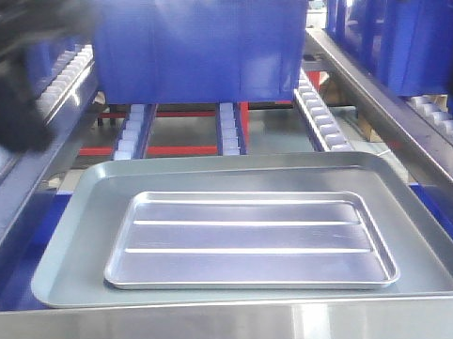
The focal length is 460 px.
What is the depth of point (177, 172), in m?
0.549
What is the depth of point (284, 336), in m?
0.351
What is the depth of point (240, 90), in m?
0.758
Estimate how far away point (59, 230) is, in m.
0.430
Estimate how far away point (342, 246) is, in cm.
41.6
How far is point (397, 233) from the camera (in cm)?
44.1
